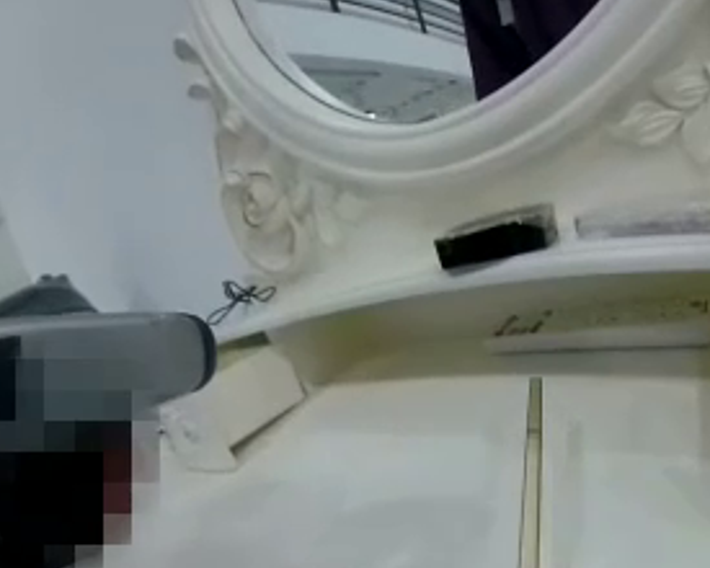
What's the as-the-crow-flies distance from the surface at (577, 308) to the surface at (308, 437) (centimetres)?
25 centimetres
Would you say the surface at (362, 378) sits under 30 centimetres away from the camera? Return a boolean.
False
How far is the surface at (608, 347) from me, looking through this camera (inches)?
9 inches
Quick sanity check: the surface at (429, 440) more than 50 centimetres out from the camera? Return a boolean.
False
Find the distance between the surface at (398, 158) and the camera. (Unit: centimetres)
35 centimetres
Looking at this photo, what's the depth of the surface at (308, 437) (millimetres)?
322 millimetres
